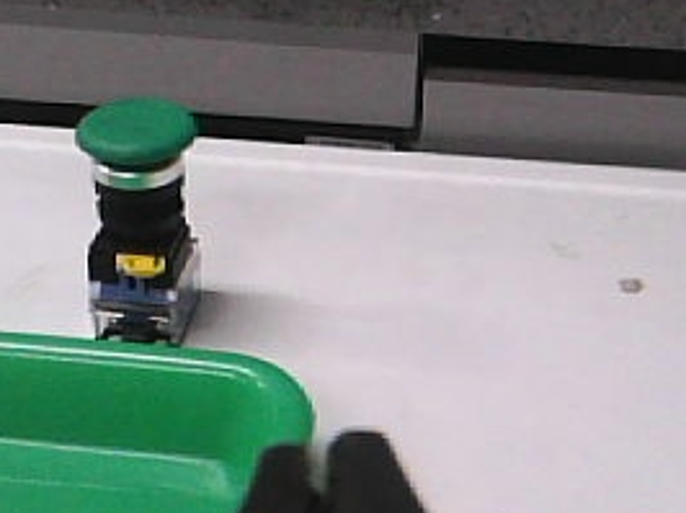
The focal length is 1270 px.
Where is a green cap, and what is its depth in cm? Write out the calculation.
Pixel: (127, 135)
Opposite edges: (76, 134), (194, 134)
Span in pixels = 194 − 76 = 118 px
True span ≈ 3.7 cm
Distance from the camera = focal length × true span ÷ span in pixels = 1270 × 3.7 ÷ 118 = 39.8 cm
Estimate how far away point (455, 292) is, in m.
0.458
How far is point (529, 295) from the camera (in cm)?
45.8
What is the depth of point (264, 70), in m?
0.550
